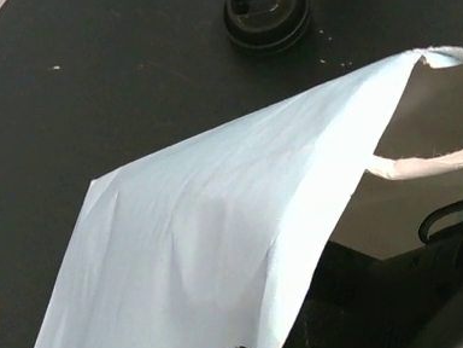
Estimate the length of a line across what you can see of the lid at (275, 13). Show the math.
True span ≈ 8.3 cm
Edges: (224, 13), (309, 13)
Span in the image = 309 − 224 = 85 px
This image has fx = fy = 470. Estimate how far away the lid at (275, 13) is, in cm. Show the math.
Distance = focal length × true span / span in the image = 470 × 8.3 / 85 = 45.9 cm
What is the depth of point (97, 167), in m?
0.466
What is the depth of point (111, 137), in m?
0.481
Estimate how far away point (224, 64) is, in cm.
49.3
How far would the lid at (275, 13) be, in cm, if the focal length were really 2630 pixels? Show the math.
Distance = focal length × true span / span in the image = 2630 × 8.3 / 85 = 256.8 cm
